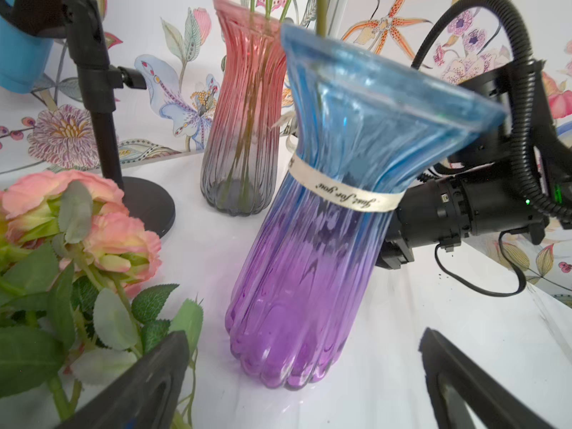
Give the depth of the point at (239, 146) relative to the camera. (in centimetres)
About 28.9cm.
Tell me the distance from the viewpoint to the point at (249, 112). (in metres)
Its depth is about 0.269m.
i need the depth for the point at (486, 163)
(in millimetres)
180mm or so.
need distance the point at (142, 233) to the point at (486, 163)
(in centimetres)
Just about 29.2cm.
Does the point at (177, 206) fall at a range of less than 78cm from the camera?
yes
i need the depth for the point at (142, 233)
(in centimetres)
That's 22.0cm.
